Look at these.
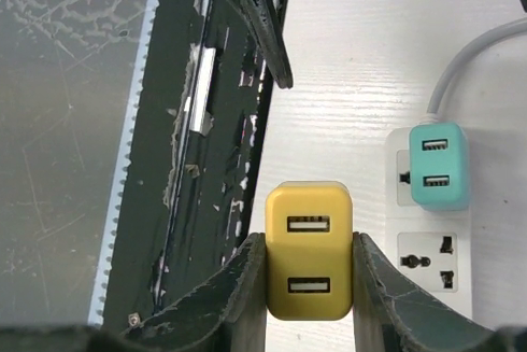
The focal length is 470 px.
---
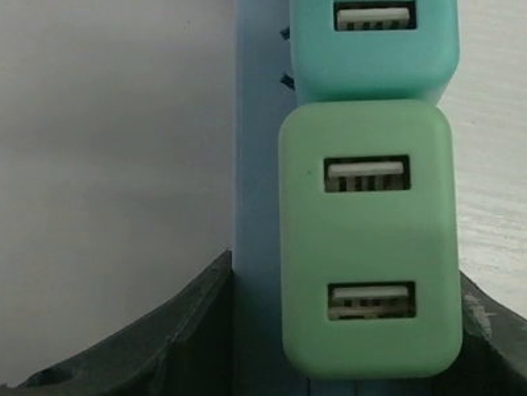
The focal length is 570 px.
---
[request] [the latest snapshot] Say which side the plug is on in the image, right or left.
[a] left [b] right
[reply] [b]
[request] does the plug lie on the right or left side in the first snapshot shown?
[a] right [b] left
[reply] [a]
